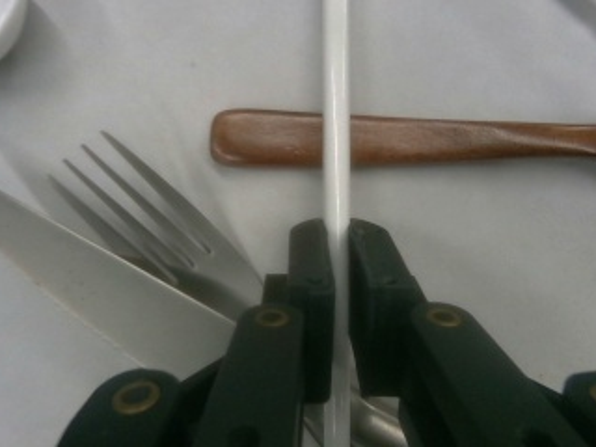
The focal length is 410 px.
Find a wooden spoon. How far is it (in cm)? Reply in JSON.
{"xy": [259, 136], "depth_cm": 11.0}
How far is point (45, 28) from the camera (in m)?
0.124
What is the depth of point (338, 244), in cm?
9.4
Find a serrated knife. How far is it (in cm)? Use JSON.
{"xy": [170, 330], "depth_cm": 10.1}
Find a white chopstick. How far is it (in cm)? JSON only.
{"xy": [334, 43], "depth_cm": 11.8}
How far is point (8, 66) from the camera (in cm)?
12.3
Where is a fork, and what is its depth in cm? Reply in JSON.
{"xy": [179, 248], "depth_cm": 11.4}
